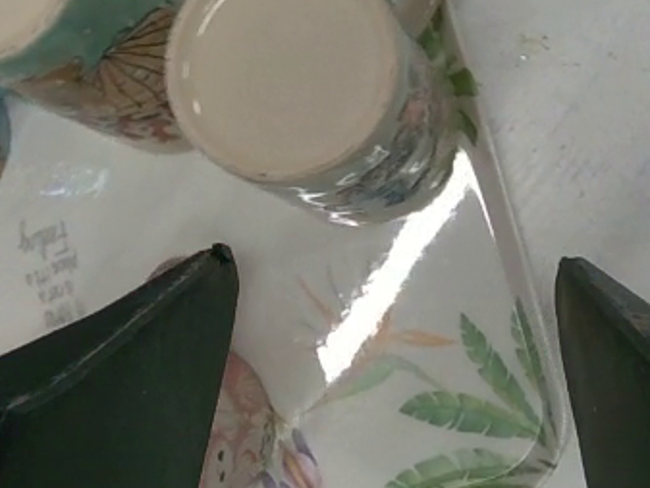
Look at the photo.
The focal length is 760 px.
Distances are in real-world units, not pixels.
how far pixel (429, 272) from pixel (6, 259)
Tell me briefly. ~222mm
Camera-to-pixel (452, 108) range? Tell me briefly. Close to 350mm.
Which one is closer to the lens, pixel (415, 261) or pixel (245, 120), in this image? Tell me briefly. Pixel (245, 120).
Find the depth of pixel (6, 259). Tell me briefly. Approximately 417mm.
